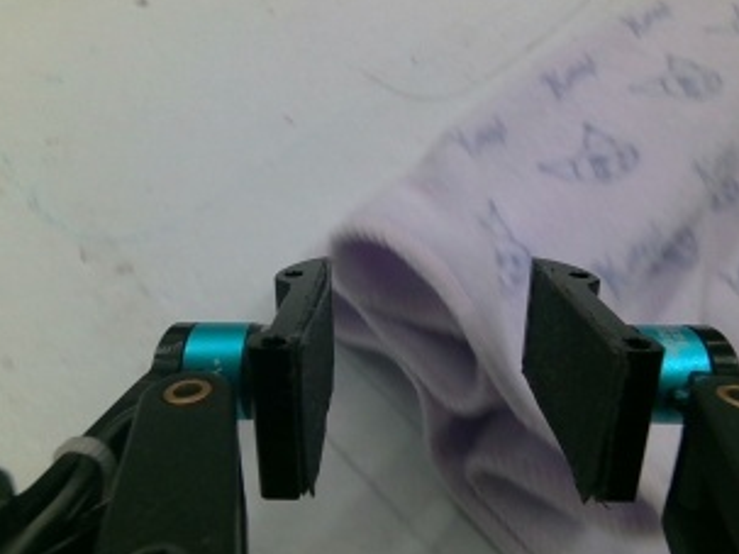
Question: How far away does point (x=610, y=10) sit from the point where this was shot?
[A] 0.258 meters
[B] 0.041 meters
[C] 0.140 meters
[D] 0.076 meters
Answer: [A]

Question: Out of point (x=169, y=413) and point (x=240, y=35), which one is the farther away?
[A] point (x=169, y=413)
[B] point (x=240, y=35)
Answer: [B]

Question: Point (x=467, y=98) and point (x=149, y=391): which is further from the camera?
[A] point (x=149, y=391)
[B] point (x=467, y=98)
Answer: [B]

